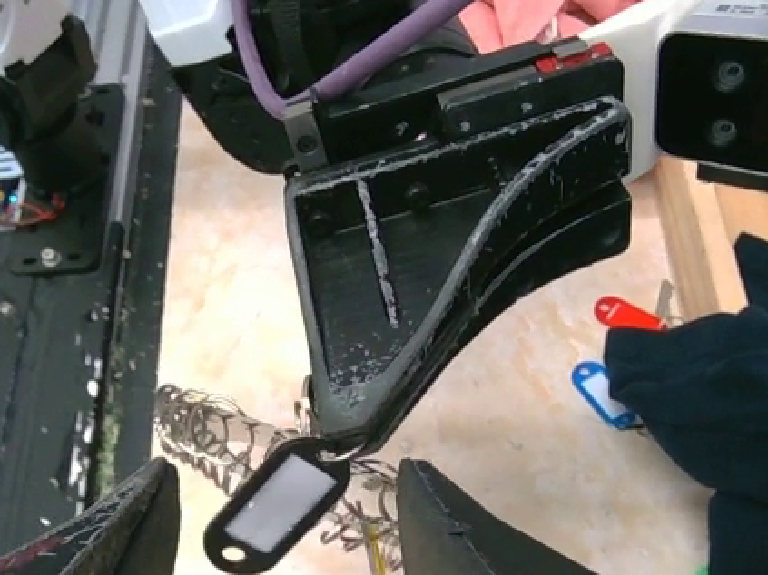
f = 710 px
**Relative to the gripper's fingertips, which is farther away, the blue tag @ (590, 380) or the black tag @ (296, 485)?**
The blue tag

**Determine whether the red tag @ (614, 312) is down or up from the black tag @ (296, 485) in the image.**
Up

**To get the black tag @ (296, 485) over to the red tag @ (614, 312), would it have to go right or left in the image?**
Right

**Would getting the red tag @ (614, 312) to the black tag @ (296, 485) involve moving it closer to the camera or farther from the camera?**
Closer

